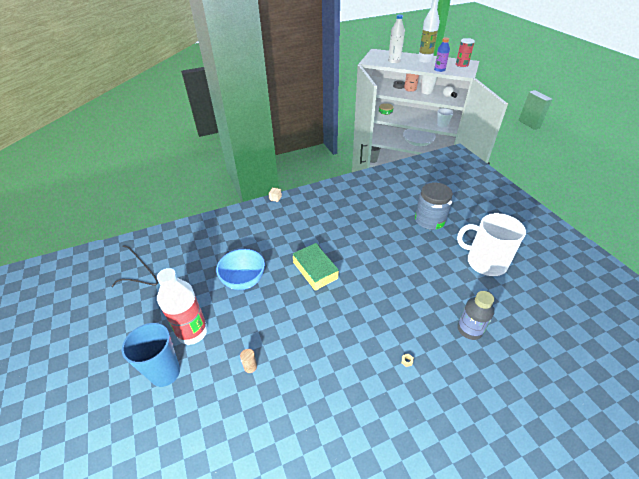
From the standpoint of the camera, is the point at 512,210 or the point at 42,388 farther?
the point at 512,210

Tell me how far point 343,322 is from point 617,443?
48.5 centimetres

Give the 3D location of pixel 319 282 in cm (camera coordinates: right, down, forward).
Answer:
(-0.1, 9.4, 82.8)

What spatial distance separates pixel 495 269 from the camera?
0.844 meters

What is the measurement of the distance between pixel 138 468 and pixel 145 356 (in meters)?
0.175

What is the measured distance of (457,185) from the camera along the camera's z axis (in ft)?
3.620

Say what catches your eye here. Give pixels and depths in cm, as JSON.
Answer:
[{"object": "cylinder", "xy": [248, 360], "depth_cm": 67.7}, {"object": "sponge", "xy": [316, 266], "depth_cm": 84.8}, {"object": "jar", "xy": [433, 206], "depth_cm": 91.8}, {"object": "mug", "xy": [490, 248], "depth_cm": 81.2}]

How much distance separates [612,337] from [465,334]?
28.7 centimetres

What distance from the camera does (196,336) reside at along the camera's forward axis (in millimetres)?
743

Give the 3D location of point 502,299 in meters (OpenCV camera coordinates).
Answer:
(0.390, 0.129, 0.814)

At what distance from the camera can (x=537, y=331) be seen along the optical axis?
758 mm

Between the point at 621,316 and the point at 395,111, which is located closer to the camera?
the point at 621,316

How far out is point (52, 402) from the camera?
2.209 feet

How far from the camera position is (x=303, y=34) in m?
2.336

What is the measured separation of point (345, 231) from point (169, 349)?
1.658 ft

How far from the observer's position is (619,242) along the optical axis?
212.3 cm

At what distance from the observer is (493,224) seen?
864 millimetres

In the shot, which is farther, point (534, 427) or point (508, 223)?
point (508, 223)
